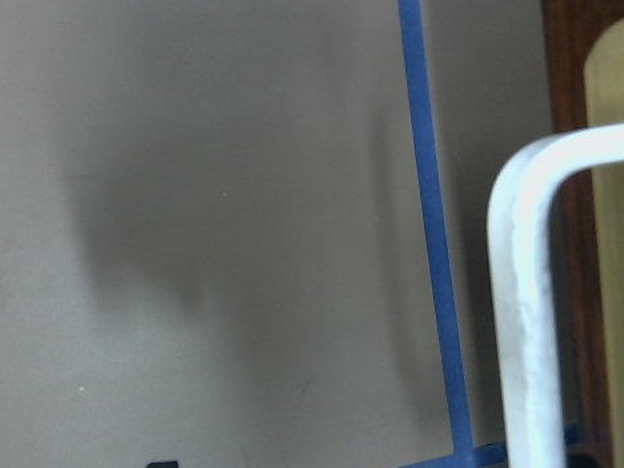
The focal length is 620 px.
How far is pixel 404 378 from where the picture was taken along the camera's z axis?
283 millimetres

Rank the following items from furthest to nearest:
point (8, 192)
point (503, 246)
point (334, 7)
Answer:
point (334, 7), point (8, 192), point (503, 246)

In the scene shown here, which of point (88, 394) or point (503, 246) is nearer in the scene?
point (503, 246)

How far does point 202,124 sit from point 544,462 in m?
0.186

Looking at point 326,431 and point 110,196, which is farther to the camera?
point 326,431

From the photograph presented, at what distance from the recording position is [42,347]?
25.1cm

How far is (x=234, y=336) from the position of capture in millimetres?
266

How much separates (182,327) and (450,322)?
0.400 ft

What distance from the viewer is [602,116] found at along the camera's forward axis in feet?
0.470

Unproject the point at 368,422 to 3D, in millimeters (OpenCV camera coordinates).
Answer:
(26, 86, 281)

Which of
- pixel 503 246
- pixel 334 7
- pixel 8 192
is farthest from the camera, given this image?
pixel 334 7

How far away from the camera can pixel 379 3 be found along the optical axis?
0.889ft

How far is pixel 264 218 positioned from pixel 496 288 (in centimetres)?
14.9

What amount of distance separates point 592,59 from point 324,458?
204 mm

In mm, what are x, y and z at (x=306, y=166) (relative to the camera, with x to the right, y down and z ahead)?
(-3, -29, 269)

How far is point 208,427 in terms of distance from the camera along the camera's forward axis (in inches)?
10.48

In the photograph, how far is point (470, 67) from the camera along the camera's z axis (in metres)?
0.281

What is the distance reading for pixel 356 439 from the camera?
0.280m

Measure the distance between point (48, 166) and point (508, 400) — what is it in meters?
0.197

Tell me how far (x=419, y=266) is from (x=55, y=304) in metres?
0.157

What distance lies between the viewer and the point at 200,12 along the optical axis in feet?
0.840

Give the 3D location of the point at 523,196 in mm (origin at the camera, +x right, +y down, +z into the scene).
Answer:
(42, -7, 123)
